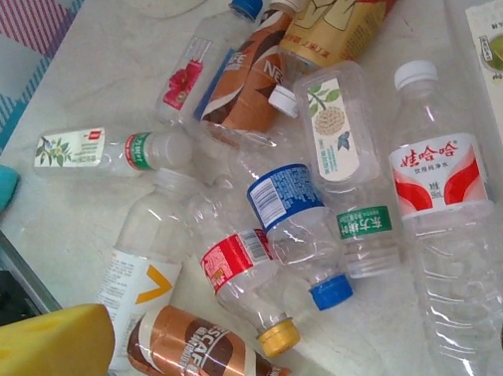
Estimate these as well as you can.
(1) Which way in the image, up or down, should the robot move the brown bottle @ (183, 351) to put it at the blue-capped bottle @ (292, 214)? Answer in JSON.
Solution: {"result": "up"}
(2) If the robot picked up the yellow cap @ (281, 338), which horizontal direction would it need to carry it to reach the brown bottle @ (183, 351)? Answer in JSON.
Solution: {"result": "left"}
(3) The blue-capped bottle @ (292, 214) is the target. Which way does the brown bottle @ (183, 351) have to move in the image to reach it, right or left? Answer in JSON.
Solution: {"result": "right"}
(4) If you start at the yellow cap @ (281, 338) and move toward the blue-capped bottle @ (292, 214) in the picture, do you go down or up? Answer in JSON.
Solution: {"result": "up"}
